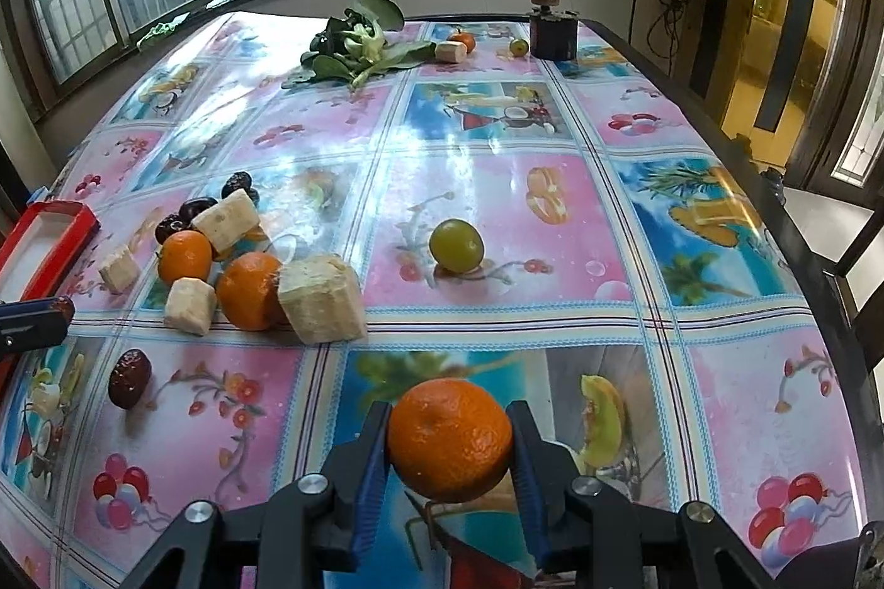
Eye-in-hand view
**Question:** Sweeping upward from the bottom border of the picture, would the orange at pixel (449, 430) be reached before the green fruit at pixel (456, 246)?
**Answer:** yes

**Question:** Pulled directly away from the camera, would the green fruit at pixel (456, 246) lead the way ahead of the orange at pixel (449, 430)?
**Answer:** yes

